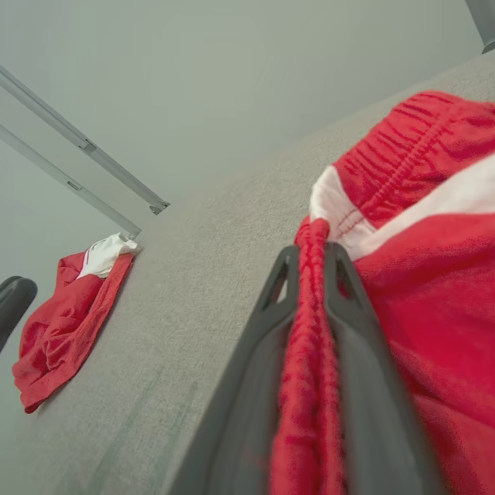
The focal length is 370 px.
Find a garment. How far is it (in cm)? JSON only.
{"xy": [63, 325], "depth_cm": 38.1}
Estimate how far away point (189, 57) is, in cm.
70.7
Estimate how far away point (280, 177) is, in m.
0.349
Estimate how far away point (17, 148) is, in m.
0.909
